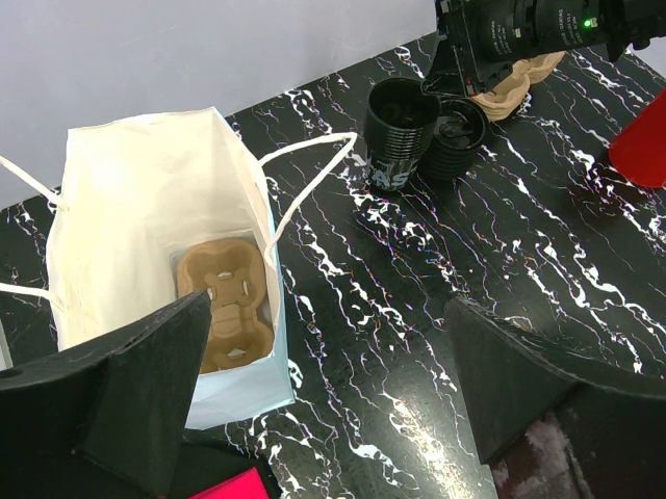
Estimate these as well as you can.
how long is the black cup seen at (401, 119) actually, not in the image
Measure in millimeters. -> Somewhere around 153 mm.
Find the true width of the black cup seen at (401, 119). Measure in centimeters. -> Approximately 8.0 cm.
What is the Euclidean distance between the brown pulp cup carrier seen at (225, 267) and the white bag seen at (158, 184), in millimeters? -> Roughly 172 mm.
